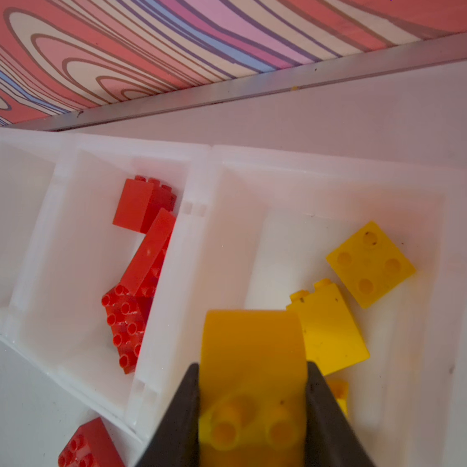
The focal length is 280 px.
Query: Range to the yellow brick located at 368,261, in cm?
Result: About 14.6 cm
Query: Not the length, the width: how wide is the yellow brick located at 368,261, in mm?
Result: About 32 mm
